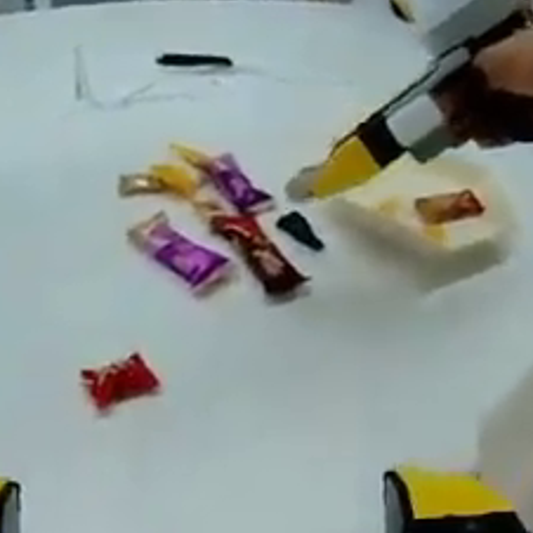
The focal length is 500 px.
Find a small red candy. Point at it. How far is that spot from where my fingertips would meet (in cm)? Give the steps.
Where the fingertips would meet: pixel (182, 440), depth ≈ 12.4 cm
Small red candy: pixel (116, 383), depth ≈ 25.7 cm
Forward = object depth - fingertip depth = 25.7 - 12.4 = 13.3 cm
Right of the fingertips ≈ -3.8 cm
Down from the fingertips ≈ 2.1 cm
Straight-line distance = √(forward² + right² + down²) = √(13.3² + (-3.8)² + 2.1²) = 14.0 cm
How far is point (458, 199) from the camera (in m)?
0.398
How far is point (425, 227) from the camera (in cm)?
37.0
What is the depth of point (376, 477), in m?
0.226
